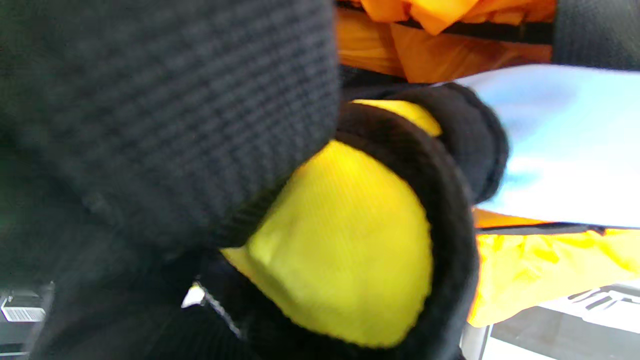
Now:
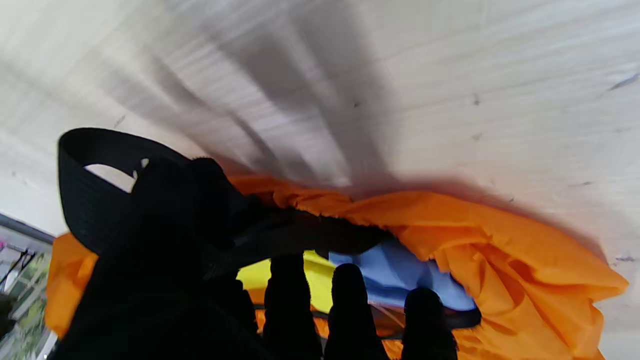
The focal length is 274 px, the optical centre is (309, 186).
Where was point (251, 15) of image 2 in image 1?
out of view
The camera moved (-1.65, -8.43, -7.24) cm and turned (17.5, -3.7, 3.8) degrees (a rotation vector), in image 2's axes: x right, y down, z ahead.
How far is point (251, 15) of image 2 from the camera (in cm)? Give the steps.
Same point in image 1: out of view, so can't triangulate
Depth ≈ 9.8 cm
